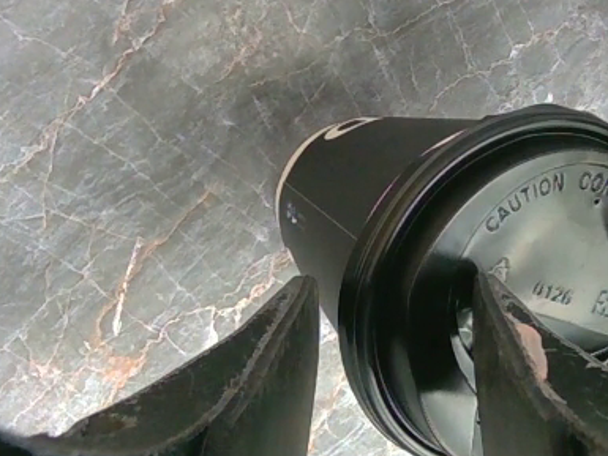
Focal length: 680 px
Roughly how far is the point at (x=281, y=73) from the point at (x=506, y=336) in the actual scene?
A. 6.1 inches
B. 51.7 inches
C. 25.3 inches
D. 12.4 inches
A

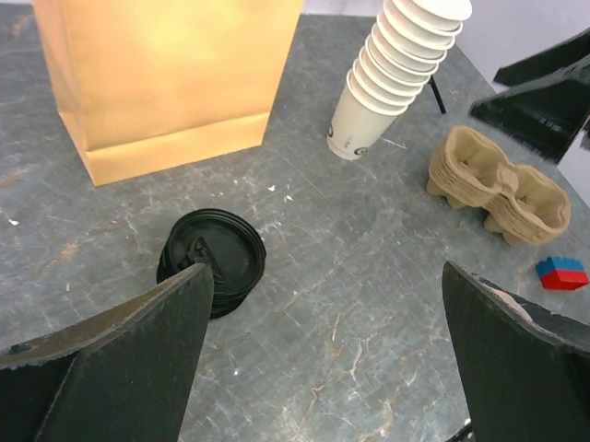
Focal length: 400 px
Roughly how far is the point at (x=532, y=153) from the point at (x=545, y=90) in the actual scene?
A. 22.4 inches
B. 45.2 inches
A

